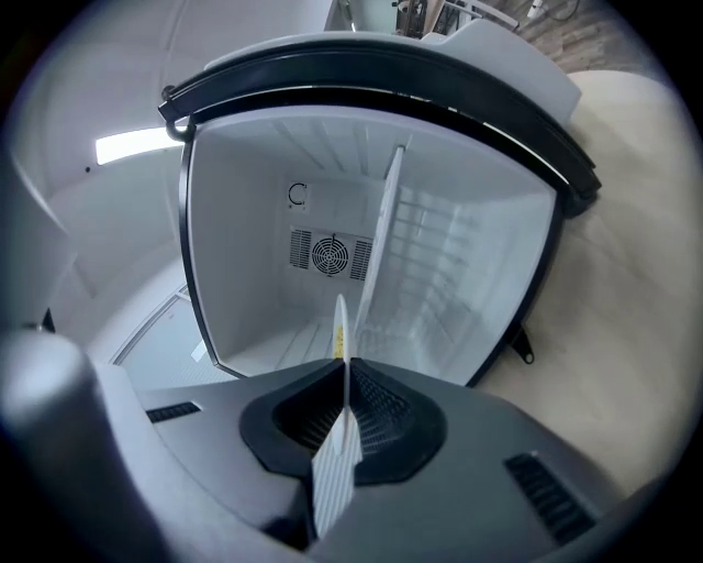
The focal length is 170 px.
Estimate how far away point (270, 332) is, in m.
0.346
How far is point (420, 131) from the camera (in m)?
0.105
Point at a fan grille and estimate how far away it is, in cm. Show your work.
Location: (331, 256)
Edge pixels: (316, 242), (343, 269)
Span in the image = sqrt((343 - 316)^2 + (269 - 242)^2) = 38 px
True span ≈ 8.4 cm
Distance from the camera = focal length * true span / span in the image = 170 * 8.4 / 38 = 37.6 cm
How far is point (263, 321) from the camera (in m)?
0.363
